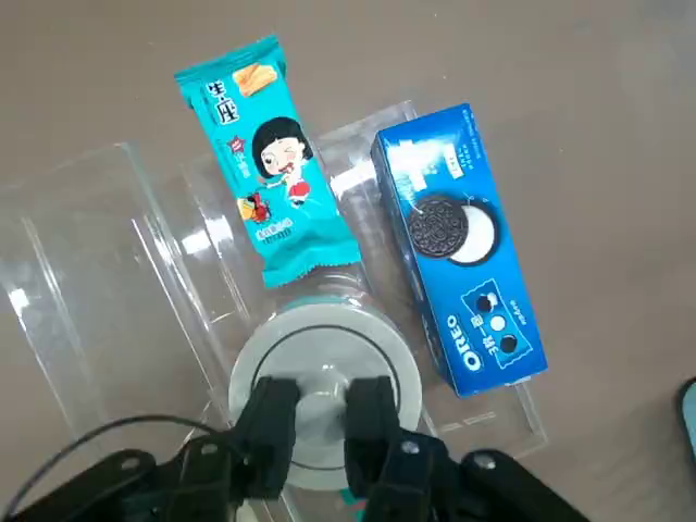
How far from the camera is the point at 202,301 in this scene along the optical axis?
336 millimetres

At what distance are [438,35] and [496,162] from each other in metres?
0.113

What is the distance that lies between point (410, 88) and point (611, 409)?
32.1 centimetres

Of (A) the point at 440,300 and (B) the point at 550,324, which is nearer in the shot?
(A) the point at 440,300

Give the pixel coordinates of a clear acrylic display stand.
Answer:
(99, 282)

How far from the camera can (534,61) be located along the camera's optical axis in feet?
1.127

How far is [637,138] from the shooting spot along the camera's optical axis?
35.1 cm

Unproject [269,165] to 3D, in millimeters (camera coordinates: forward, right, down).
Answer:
(211, -41, -50)

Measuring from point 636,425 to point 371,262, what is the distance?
272 mm

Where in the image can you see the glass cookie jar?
[322,371]

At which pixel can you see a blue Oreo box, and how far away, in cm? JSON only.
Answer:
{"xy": [456, 244], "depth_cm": 26.1}

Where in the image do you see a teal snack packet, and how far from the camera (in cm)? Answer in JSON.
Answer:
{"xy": [266, 163], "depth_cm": 21.1}

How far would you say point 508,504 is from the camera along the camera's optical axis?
0.086 meters

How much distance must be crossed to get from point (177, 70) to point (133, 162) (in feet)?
0.265

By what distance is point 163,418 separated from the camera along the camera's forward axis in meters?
0.338

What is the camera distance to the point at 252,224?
21.4cm

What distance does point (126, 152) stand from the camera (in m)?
0.328

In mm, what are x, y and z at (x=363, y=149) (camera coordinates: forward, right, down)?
(338, 10, -93)

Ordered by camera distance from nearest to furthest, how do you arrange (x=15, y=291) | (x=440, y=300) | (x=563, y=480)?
1. (x=440, y=300)
2. (x=15, y=291)
3. (x=563, y=480)

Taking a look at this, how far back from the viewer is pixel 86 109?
0.325m

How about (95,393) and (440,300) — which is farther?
(95,393)
